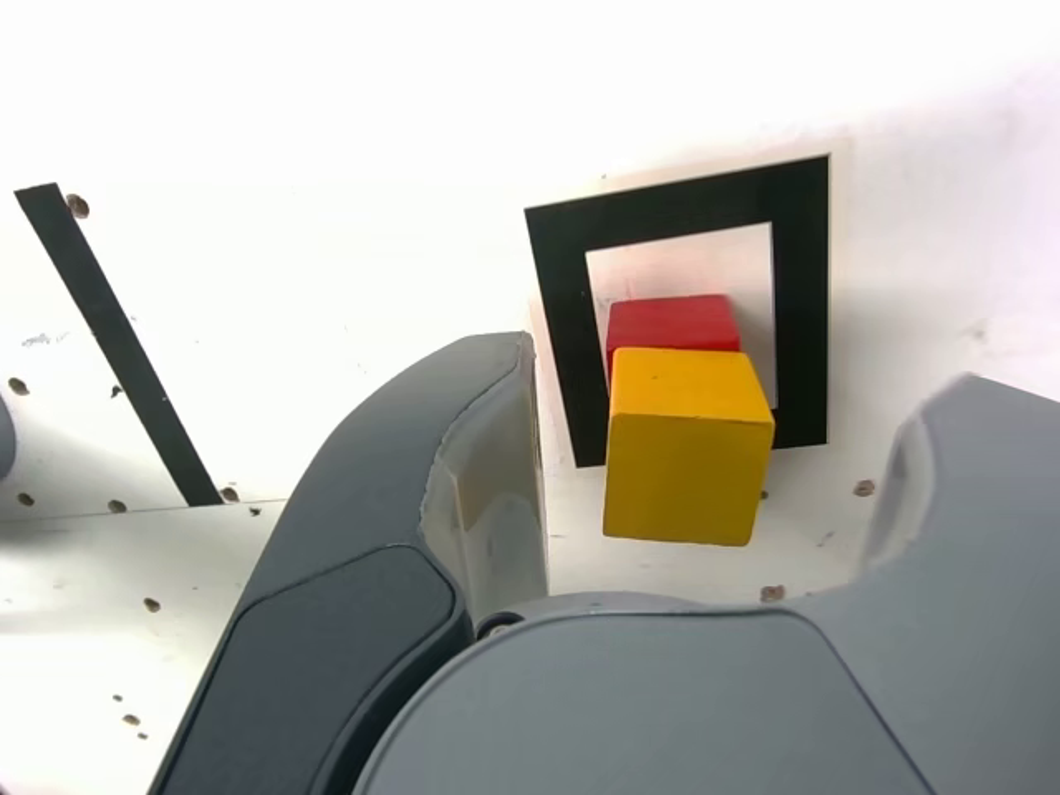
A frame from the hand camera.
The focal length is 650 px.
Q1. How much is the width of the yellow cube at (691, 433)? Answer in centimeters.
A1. Roughly 3.9 cm

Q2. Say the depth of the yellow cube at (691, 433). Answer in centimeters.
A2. Roughly 15.8 cm

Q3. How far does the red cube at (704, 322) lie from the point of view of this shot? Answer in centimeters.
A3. Roughly 20.4 cm

